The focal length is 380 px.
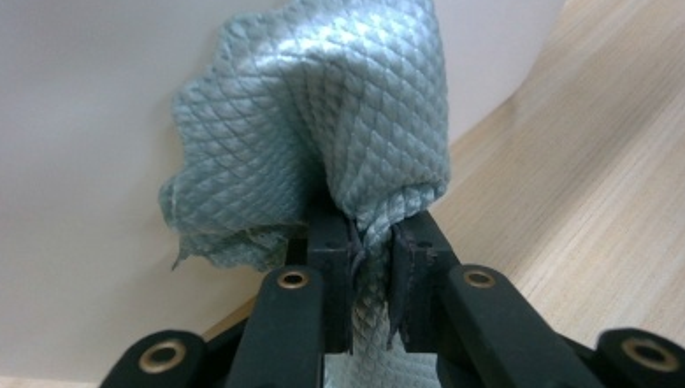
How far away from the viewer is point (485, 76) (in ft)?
0.544

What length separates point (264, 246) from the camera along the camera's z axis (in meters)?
0.099

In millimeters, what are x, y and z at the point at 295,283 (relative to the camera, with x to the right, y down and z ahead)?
(-9, 17, 72)

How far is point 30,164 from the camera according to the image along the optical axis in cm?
6.2

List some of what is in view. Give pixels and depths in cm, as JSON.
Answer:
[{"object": "cloth", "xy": [329, 130], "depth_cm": 8.1}]

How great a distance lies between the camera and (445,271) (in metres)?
0.078

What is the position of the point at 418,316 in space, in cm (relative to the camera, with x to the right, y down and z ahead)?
(1.6, 2.5, 7.9)

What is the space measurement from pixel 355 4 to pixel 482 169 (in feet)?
0.416

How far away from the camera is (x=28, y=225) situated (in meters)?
0.068

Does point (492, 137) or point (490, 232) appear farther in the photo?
point (492, 137)

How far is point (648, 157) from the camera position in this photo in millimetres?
177

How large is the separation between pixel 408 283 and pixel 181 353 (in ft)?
0.143

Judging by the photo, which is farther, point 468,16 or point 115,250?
point 468,16

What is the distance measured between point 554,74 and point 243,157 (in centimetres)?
19.6

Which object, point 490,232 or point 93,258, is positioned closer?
point 93,258

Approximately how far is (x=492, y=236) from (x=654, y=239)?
0.207 feet

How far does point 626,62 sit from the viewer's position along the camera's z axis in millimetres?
209

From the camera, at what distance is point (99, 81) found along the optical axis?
61mm
